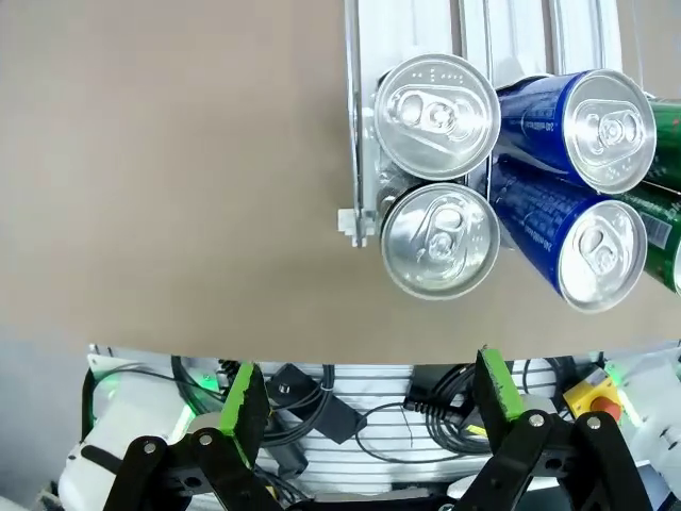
Please tell me the depth of the point at 236,284 as seen from the camera. Give it in m. Answer in JSON.
=> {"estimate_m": 0.312}
Please tell me the depth of the point at 590,137 as seen from the camera. Give it in m. Answer in JSON.
=> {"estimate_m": 0.122}
Please tell me the depth of the point at 595,379 as seen from the camera. Give it in m. Answer in JSON.
=> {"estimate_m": 0.452}
Please tell me the depth of the point at 246,151 as seen from the camera. Give it in m. Answer in JSON.
=> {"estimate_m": 0.274}
